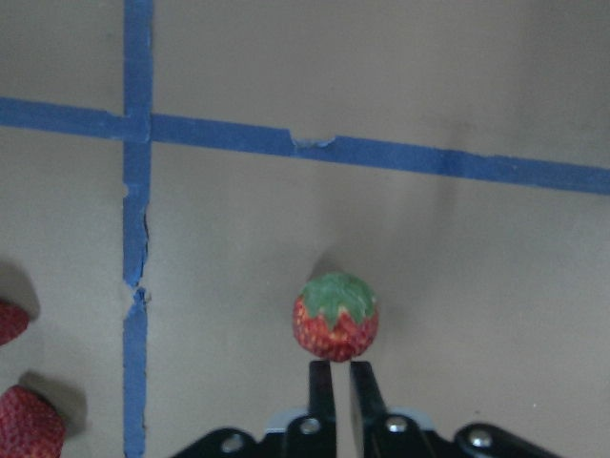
what correction lines the end effector up with the strawberry near <335, 315>? horizontal and vertical
Tell me briefly.
=> Approximately 0.00 m to the left and 0.03 m up.
